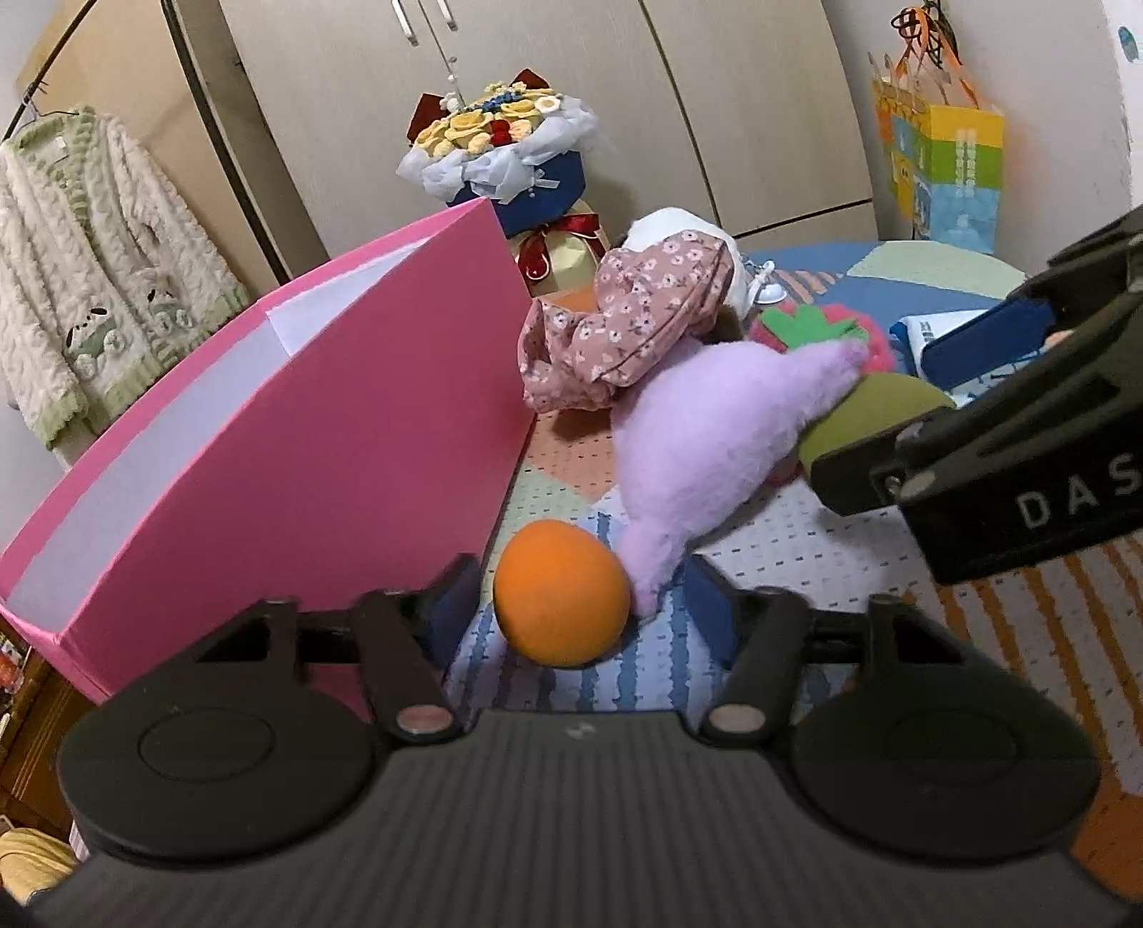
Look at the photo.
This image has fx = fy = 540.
If rows were numbered upward starting from the bottom edge, which of the flower bouquet or the orange soft ball would be in a lower-numbered row?

the orange soft ball

Compared with the orange soft ball, does the flower bouquet need the focus ring turned more toward infinity?

yes

Does hugging the right side of the frame give less or more clearance from the pink box seen at (339, 442) than hugging the left side?

more

